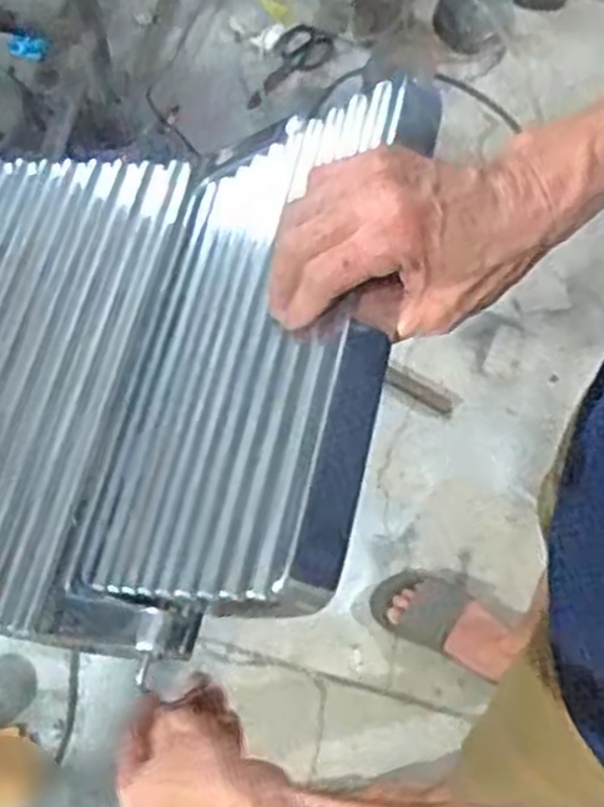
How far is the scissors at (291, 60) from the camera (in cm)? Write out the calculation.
Opposite edges: (247, 105), (336, 48)
Physical span parallel to the image plane: about 21.8 cm
Span in the image = sqrt((336 - 247)^2 + (105 - 48)^2) = 106 px
Focal length: about 900 px
Distance from the camera = focal length * physical span / span in the image = 900 * 21.8 / 106 = 185.1 cm
